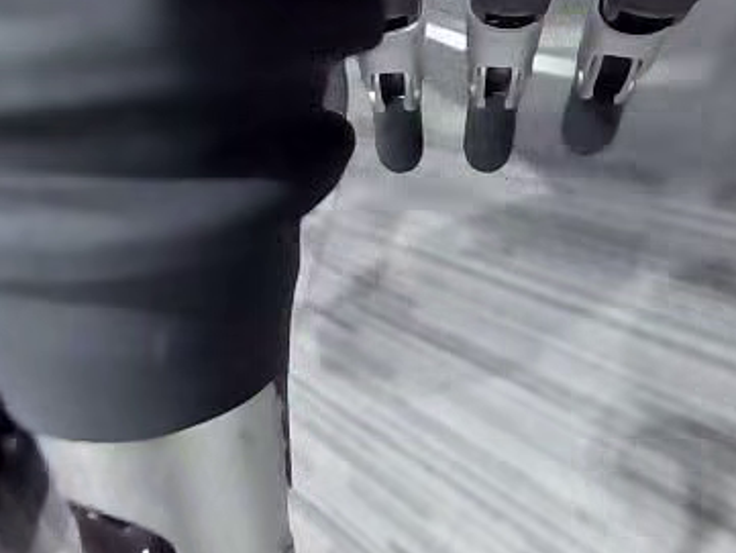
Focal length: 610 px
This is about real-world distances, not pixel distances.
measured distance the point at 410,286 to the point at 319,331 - 19cm
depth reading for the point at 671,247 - 59cm
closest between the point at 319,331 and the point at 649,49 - the point at 649,49
